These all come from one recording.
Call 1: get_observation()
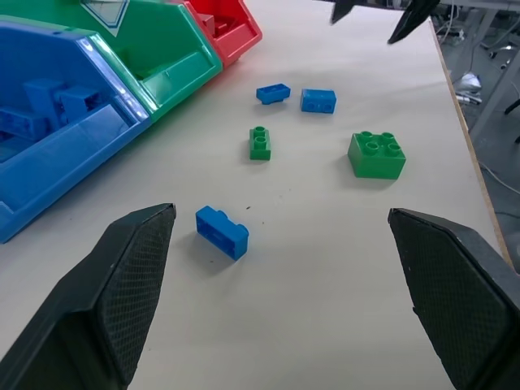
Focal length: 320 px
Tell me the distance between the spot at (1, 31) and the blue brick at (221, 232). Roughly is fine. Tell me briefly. Close to 19 cm.
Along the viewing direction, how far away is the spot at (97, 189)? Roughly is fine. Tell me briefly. 20 cm.
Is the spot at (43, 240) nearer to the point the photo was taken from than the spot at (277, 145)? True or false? True
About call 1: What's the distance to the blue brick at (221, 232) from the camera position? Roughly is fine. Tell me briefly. Estimated at 16 cm.
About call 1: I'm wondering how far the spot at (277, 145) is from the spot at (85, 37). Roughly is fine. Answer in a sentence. I'd say 15 cm.
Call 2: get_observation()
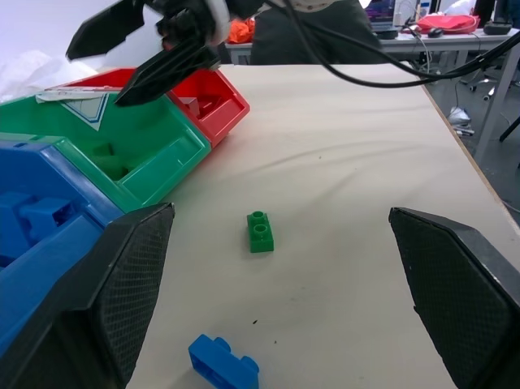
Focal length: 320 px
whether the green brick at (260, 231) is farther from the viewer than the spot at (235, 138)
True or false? False
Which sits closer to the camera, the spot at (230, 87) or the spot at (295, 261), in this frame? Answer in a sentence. I'd say the spot at (295, 261).
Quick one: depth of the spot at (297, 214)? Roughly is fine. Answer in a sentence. I'd estimate 24 cm.
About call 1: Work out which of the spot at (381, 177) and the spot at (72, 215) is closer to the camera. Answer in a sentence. The spot at (72, 215) is the nearer one.
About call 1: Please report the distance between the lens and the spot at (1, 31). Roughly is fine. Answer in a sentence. It's about 20 cm away.
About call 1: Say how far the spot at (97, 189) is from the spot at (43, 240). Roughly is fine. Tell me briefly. Straight line: 4 cm.
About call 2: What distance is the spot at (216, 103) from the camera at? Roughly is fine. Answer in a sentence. That's 36 cm.
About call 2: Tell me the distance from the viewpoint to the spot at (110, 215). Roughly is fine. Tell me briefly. 17 cm from the camera.
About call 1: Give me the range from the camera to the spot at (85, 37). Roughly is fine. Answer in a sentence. The spot at (85, 37) sits about 19 cm away.
